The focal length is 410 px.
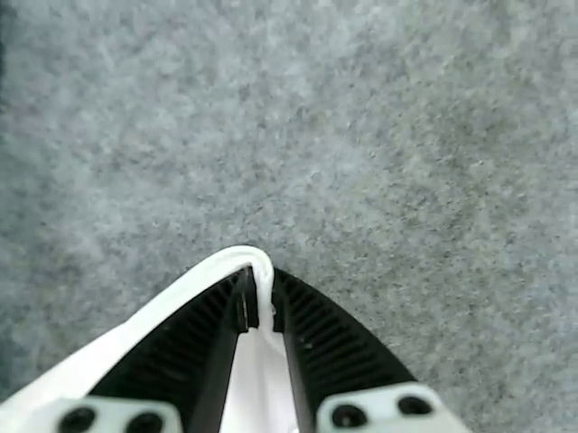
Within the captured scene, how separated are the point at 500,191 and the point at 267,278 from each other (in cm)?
7.4

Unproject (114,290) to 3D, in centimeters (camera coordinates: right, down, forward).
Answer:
(-4.7, 2.3, 11.7)

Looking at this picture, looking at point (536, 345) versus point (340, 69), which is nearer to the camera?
point (340, 69)

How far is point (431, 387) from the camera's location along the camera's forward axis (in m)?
0.142

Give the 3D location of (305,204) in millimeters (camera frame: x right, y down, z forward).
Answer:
(8, -2, 117)

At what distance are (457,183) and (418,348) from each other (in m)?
0.056

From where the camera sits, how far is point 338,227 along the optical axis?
0.120 metres

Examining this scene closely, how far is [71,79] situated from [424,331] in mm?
126

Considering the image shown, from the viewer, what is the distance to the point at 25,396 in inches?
4.77

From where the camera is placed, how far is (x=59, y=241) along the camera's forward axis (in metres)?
0.111

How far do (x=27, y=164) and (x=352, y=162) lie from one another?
0.278ft

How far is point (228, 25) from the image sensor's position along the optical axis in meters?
0.101

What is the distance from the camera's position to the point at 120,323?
120 mm

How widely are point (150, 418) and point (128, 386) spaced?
1.1 centimetres

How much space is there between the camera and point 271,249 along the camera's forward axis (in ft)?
0.392

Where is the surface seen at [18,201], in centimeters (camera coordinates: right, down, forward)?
(-6.7, -0.3, 10.7)

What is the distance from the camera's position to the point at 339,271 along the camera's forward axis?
4.90 inches

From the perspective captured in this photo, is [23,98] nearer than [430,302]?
Yes

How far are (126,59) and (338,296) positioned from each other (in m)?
0.088

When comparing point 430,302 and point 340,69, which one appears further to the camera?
point 430,302

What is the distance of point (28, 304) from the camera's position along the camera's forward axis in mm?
116
